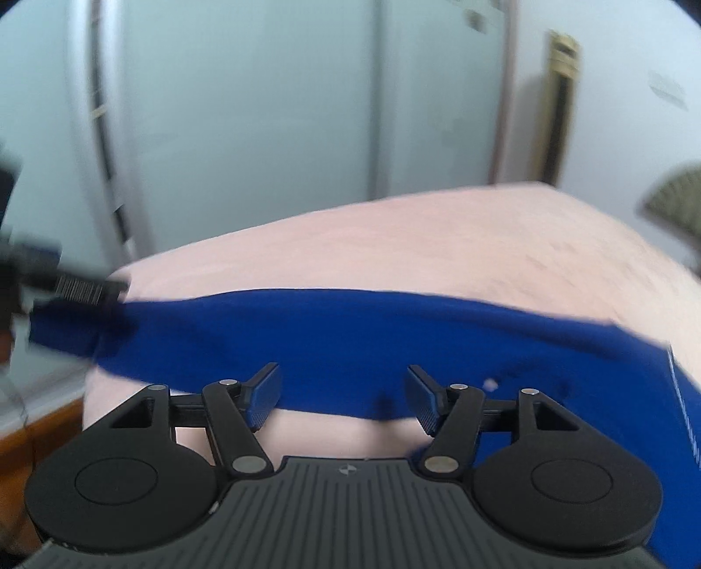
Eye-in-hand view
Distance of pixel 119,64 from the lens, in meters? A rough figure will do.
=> 0.39
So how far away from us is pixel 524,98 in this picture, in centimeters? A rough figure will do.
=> 111
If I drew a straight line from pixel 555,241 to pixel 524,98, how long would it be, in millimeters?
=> 1147
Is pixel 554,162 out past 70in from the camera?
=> no
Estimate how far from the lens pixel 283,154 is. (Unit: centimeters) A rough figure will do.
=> 75
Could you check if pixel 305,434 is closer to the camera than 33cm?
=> yes
